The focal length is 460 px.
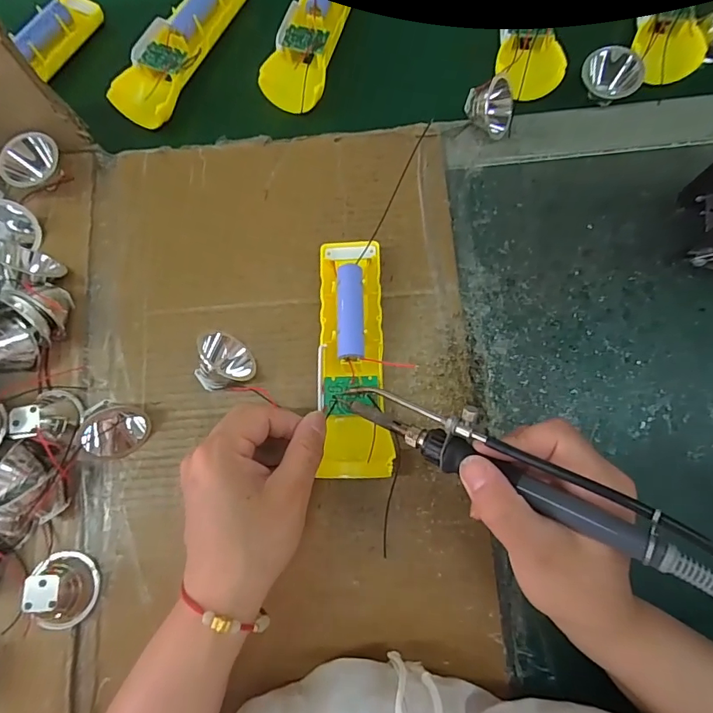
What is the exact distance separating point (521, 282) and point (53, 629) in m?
0.376

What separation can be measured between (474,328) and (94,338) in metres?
0.273

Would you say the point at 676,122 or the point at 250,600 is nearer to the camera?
the point at 250,600

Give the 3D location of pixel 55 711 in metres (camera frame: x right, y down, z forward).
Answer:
(-0.177, 0.209, 0.273)

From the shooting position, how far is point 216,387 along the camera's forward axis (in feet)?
1.027

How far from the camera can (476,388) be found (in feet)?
1.052

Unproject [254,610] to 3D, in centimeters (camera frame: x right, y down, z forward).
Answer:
(-5.0, 12.5, 22.8)

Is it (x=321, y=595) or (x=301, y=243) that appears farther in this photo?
(x=301, y=243)

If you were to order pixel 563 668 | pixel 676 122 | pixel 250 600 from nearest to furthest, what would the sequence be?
pixel 250 600 → pixel 563 668 → pixel 676 122

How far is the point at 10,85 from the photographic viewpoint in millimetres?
297

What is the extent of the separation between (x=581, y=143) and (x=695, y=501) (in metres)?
0.256

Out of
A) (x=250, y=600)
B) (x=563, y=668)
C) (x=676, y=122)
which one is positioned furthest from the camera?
(x=676, y=122)

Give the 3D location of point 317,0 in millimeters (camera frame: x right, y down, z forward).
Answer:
(-29, -267, 347)

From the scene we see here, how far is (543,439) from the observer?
228 mm

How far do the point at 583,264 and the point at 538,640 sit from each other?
25.2 centimetres

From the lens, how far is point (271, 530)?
0.762 ft

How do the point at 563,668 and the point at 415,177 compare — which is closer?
the point at 563,668

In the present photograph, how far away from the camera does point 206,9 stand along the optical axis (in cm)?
36.7

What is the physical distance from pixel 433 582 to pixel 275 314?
0.210 meters

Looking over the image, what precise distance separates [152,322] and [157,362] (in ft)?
0.098

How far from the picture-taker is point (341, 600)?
29.7cm

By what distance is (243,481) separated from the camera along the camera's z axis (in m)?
0.237

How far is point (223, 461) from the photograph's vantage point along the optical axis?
9.30 inches
